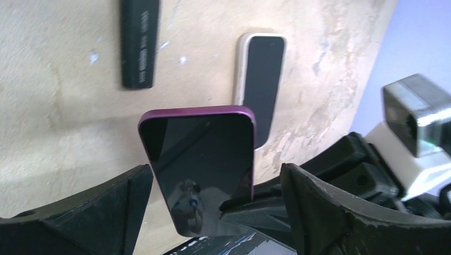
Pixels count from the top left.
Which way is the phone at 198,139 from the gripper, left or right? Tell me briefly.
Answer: That's left.
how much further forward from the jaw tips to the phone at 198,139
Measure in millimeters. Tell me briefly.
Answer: 9 millimetres forward.
